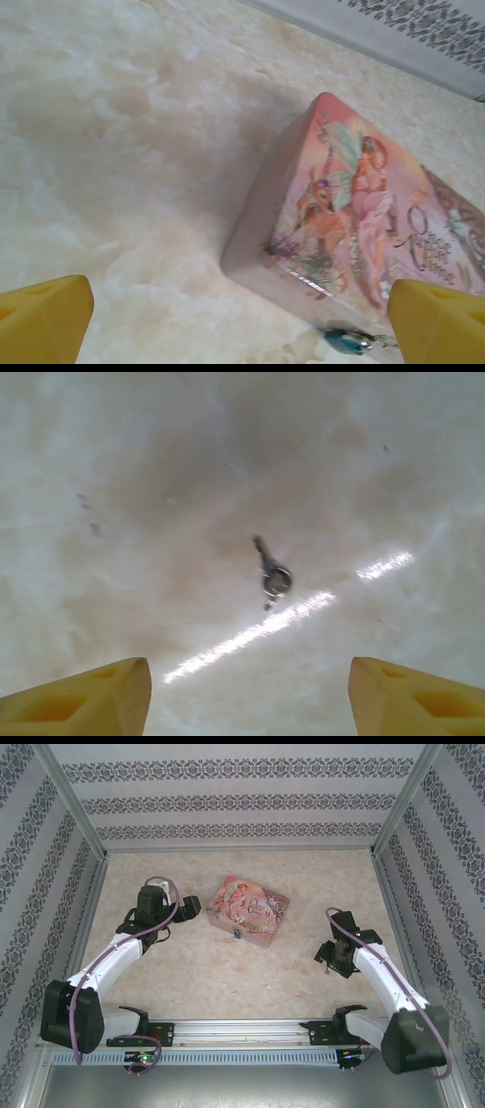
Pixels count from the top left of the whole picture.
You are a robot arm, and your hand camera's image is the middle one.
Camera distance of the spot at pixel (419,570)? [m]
0.141 m
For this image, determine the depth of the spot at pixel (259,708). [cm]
17.2 cm
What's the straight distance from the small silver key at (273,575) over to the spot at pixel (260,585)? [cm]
0.8 cm
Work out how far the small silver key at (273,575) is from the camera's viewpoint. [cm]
15.0 cm
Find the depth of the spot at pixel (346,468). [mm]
133 mm
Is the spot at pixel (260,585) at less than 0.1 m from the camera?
no
